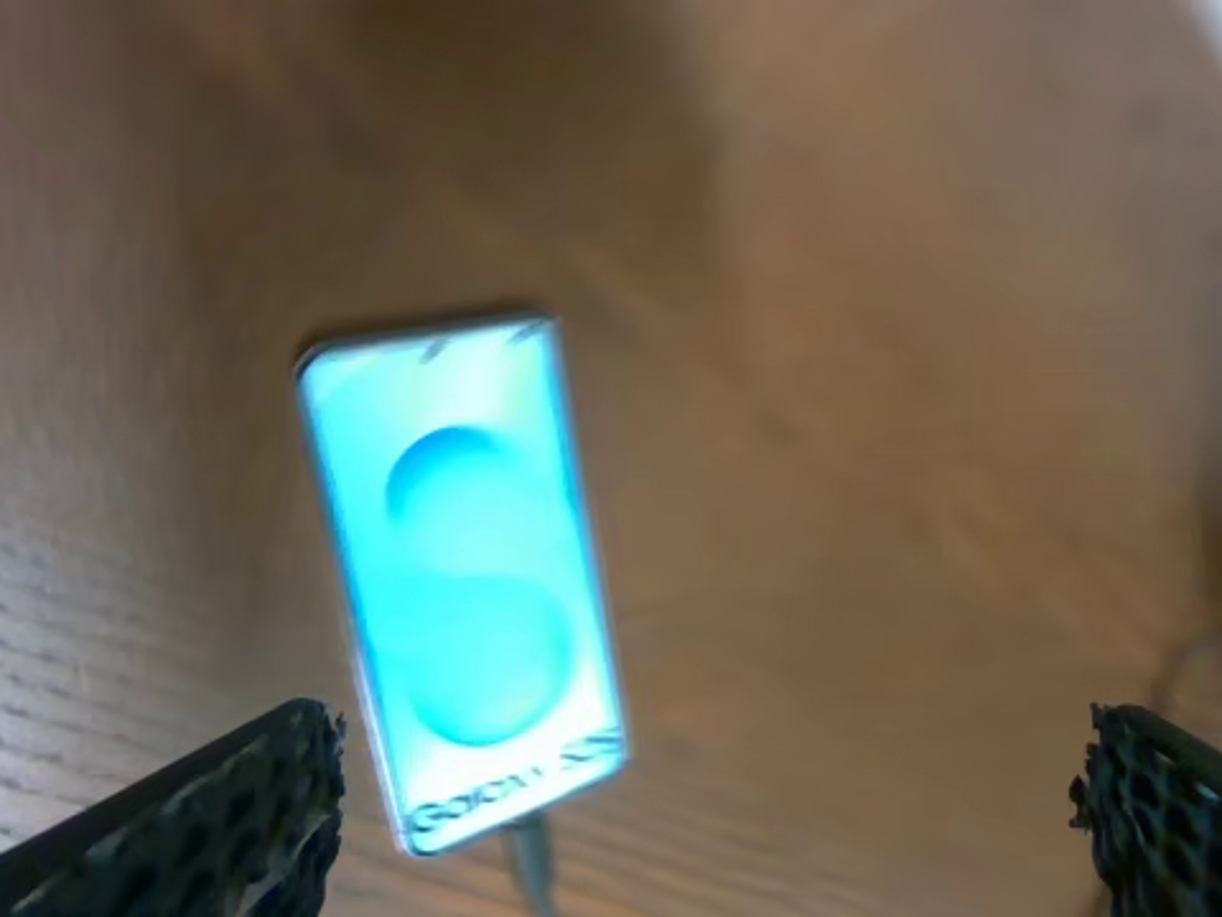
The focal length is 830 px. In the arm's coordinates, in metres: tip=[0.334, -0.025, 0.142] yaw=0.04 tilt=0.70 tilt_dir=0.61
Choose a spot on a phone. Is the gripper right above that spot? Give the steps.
Phone: pixel (439, 424)
Where the gripper would land: (372, 538)
Offset right in the image ≈ 0.018 m
Offset up in the image ≈ 0.030 m
Image right, in the arm's axes = (cos(yaw), sin(yaw)) = (cos(0.04), sin(0.04)) = (0.999, 0.040)
Image up, in the arm's axes = (-sin(yaw), cos(yaw)) = (-0.040, 0.999)
Move = offset right × image right + offset up × image up = 0.018 × (0.999, 0.040) + 0.030 × (-0.040, 0.999) = (0.017, 0.031) m
Goal = tip + move = (0.334, -0.025) + (0.017, 0.031) = (0.351, 0.006) m
Length of the move = √(0.017² + 0.031²) = 0.035 m
Lined up (within 0.02 m)? 0.035 ≥ 0.02, so no
